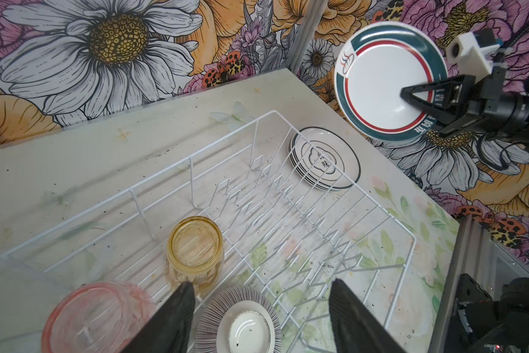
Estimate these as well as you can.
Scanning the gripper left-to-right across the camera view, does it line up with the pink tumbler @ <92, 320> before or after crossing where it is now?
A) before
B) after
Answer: A)
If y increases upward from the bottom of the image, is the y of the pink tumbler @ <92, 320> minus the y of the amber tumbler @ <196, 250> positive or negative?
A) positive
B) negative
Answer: B)
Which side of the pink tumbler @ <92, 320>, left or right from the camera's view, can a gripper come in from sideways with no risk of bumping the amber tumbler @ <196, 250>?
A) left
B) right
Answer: A)
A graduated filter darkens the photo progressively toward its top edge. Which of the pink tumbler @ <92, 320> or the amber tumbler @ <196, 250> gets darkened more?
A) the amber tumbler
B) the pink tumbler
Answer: A)
